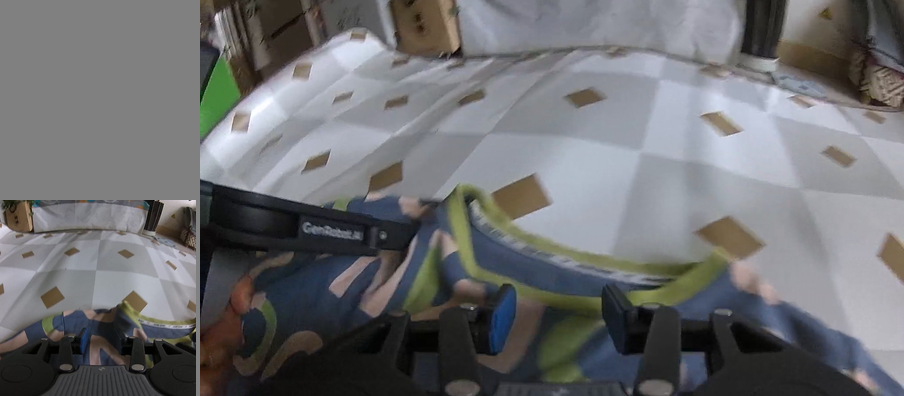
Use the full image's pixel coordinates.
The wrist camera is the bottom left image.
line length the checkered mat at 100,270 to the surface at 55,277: 11 centimetres
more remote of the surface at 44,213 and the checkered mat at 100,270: the surface at 44,213
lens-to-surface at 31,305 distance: 22 centimetres
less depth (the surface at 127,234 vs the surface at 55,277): the surface at 55,277
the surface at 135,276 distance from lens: 30 centimetres
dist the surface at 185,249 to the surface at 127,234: 121 centimetres
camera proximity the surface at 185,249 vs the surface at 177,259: the surface at 177,259
